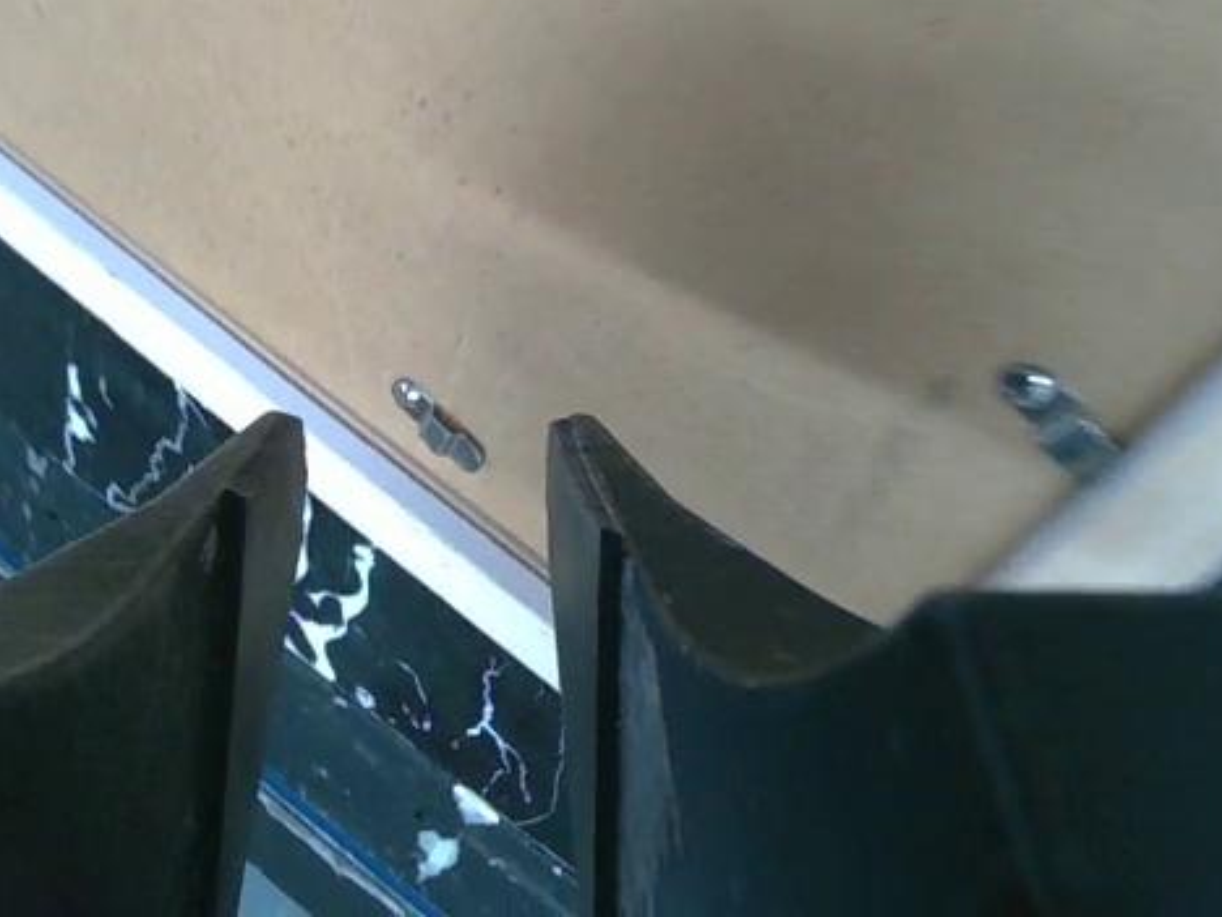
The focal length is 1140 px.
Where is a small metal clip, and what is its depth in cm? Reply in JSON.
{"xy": [447, 440], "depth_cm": 21.7}
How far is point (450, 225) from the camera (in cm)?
19.6
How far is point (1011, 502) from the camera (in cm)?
16.1
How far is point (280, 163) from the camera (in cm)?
21.1
